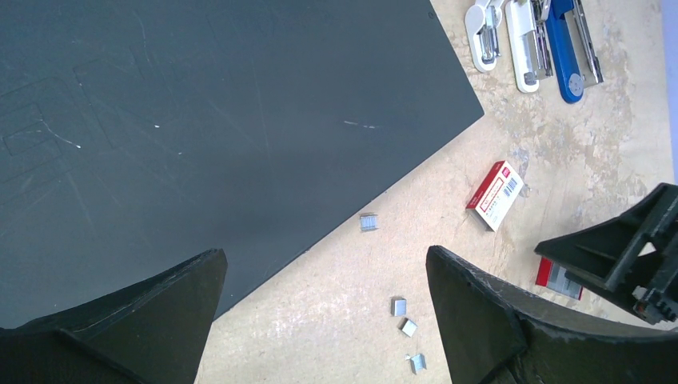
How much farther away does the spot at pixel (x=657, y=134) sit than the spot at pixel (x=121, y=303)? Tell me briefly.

Approximately 17.2 in.

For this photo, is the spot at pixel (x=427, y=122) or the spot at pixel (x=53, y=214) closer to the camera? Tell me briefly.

the spot at pixel (x=53, y=214)

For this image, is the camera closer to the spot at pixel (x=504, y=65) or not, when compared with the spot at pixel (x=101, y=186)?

no

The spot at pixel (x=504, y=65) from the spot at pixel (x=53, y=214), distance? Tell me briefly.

It comes to 16.8 in.

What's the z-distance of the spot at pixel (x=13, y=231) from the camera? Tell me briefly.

It's 7.0 in away.

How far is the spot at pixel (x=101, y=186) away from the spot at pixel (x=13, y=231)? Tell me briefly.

I get 1.8 in.

